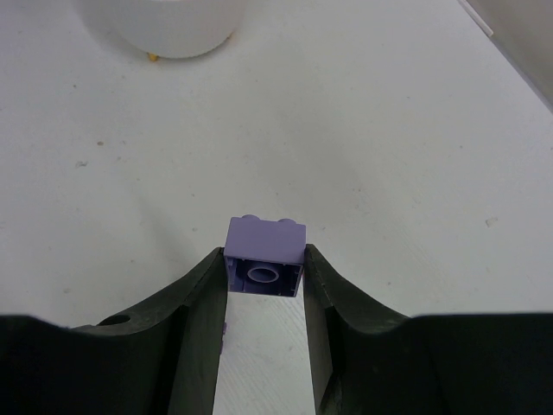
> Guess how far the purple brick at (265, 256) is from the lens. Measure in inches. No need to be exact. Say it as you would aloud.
Five inches.
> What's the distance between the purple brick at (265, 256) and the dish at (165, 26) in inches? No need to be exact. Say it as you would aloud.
Eleven inches.
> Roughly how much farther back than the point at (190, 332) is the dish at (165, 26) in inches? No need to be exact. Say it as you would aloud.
Nine inches.
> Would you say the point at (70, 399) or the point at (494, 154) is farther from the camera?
The point at (494, 154).
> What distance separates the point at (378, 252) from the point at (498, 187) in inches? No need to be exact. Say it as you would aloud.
Seven inches.
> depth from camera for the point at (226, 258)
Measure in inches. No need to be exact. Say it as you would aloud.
Five inches.
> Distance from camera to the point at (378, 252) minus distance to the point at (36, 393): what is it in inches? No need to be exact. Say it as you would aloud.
Thirteen inches.
